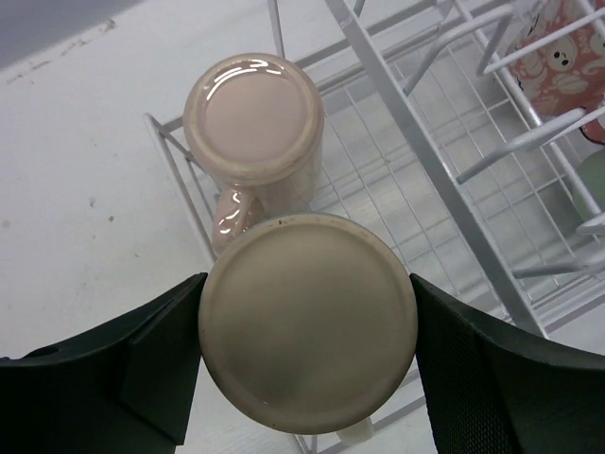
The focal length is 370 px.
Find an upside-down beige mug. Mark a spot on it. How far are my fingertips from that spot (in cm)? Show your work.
Where the fingertips would meet: pixel (306, 277), depth ~ 14.9 cm
Upside-down beige mug: pixel (307, 323), depth ~ 12.5 cm
Ahead = object depth - fingertip depth = 12.5 - 14.9 = -2.4 cm
Right of the fingertips ~ 0.1 cm
Down from the fingertips ~ 1.2 cm
Distance = sqrt(ahead**2 + right**2 + down**2) = sqrt((-2.4)**2 + 0.1**2 + 1.2**2) = 2.7 cm
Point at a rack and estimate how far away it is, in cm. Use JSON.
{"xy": [416, 142], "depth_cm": 13.5}
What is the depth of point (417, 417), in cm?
33.9
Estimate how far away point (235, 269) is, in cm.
12.7
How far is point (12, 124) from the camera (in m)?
0.39
